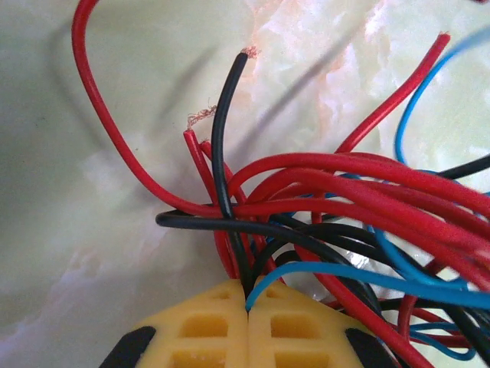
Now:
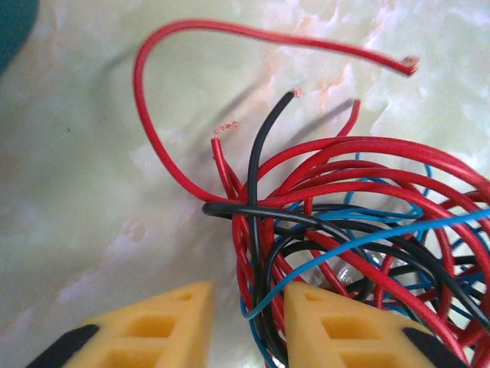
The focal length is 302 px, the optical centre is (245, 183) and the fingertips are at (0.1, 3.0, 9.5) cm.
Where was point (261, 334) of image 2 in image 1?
out of view
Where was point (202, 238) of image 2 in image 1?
[175, 268]
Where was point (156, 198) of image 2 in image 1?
[114, 221]
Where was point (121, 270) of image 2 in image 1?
[70, 314]
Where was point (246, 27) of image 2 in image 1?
out of view
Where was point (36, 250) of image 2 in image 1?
out of view
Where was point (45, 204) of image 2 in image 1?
out of view
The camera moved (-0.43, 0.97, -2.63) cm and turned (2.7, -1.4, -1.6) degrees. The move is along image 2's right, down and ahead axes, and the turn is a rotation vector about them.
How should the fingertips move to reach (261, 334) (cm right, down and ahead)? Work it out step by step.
In image 1: out of view, so can't triangulate
Estimated depth ≈ 9.5 cm
Right of the camera = (x - centre x) × depth / focal length = (261 - 245) × 9.5 / 302 = 0.5 cm
Down from the camera = (y - centre y) × depth / focal length = (334 - 183) × 9.5 / 302 = 4.8 cm
From the fingertips = (right, down, depth) - fingertips = (0.5, 4.8, 9.5) - (0.1, 3.0, 9.5) = (0.4, 1.8, 0.0) cm
If I closed now, would that point be between the fingertips? maybe
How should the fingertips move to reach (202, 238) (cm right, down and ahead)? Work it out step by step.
In image 1: (175, 268)
Lens distortion: small
Without the rotation = (175, 268) rotated by (-2.7, 1.4, 1.6) degrees = (179, 281)
Disparity in y = 281 - 238 = 43 px
Pixels from centre = 281 - 183 = 98 px
Depth = (focal length × move down - pixels from centre × move ahead) / disparity = (302 × 0.97 - 98 × (-2.63)) / 43 = (292.94 - (-257.74)) / 43 = 550.68 / 43 = 12.8 cm
Right of the camera = (x - centre x) × depth / focal length = (202 - 245) × 12.8 / 302 = -1.8 cm
Down from the camera = (y - centre y) × depth / focal length = (238 - 183) × 12.8 / 302 = 2.3 cm
From the fingertips = (right, down, depth) - fingertips = (-1.8, 2.3, 12.8) - (0.1, 3.0, 9.5) = (-1.9, -0.7, 3.3) cm
If I closed now, would that point be between the fingertips? no
